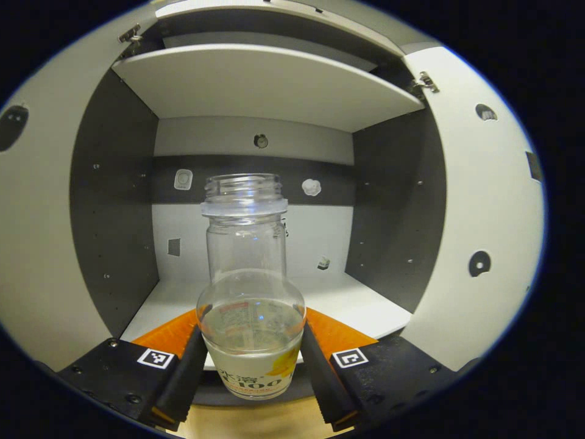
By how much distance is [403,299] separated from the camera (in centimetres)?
30.0

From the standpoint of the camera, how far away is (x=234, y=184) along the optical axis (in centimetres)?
7.9

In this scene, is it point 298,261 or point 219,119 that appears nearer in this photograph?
point 219,119

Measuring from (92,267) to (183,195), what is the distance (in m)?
0.253

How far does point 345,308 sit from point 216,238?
340 mm

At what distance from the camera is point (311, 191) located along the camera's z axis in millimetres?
443

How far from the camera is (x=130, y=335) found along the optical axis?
6.12 inches

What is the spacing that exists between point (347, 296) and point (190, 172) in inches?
17.40

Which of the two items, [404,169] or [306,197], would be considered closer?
[404,169]

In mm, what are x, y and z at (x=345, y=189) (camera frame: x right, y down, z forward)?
(135, -83, 475)

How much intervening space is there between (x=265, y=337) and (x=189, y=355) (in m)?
0.042

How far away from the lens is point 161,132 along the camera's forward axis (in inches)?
12.26

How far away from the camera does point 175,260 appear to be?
1.168ft

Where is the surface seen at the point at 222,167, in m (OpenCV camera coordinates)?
(-0.140, -0.122, 0.370)

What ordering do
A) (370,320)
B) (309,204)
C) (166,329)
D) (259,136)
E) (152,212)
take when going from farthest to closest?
1. (309,204)
2. (259,136)
3. (152,212)
4. (370,320)
5. (166,329)

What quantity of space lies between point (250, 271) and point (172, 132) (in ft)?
1.345

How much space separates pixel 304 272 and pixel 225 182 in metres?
0.432

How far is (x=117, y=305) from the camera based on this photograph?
0.160m

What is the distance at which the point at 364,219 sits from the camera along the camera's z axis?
44.9 centimetres

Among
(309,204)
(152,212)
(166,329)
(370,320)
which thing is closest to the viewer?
(166,329)

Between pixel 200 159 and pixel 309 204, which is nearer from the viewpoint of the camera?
pixel 200 159

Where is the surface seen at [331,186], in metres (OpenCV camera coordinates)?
(0.095, -0.088, 0.460)

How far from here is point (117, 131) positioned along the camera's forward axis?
0.517 ft
